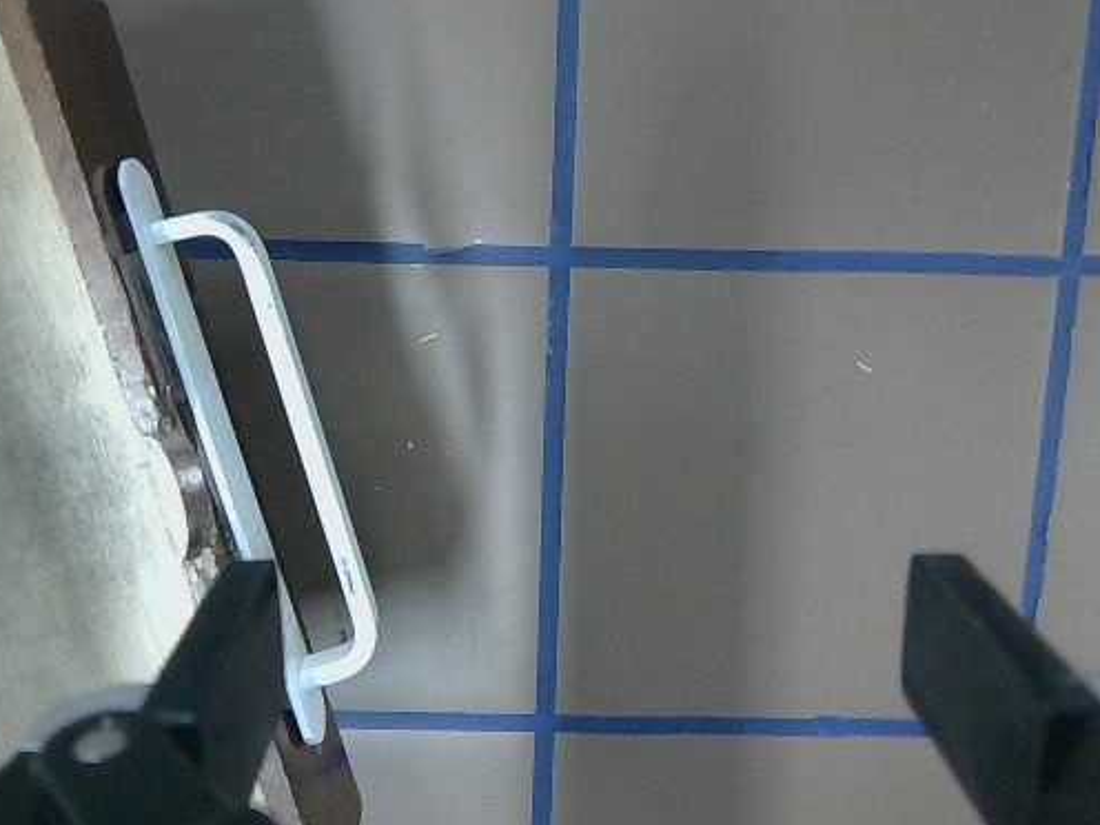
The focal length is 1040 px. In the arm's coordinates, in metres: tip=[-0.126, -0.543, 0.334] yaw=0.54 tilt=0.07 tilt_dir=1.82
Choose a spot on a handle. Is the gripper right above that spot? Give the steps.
Handle: pixel (156, 233)
Spot straight below the gripper: (544, 312)
Error right in the picture: about -0.122 m
Error up in the picture: about 0.047 m
Picture right, in the arm's axes = (cos(yaw), sin(yaw)) = (cos(0.54), sin(0.54)) = (0.858, 0.514)
Picture up, in the arm's axes = (-sin(yaw), cos(yaw)) = (-0.514, 0.858)
Move = error right * picture right + error up * picture up = -0.122 * (0.858, 0.514) + 0.047 * (-0.514, 0.858) = (-0.129, -0.022) m
Target = tip + move = (-0.126, -0.543) + (-0.129, -0.022) = (-0.255, -0.565) m
Length of the move = sqrt((-0.129)^2 + (-0.022)^2) = 0.131 m
Lined up (within 0.02 m)? 0.131 >= 0.02, so no
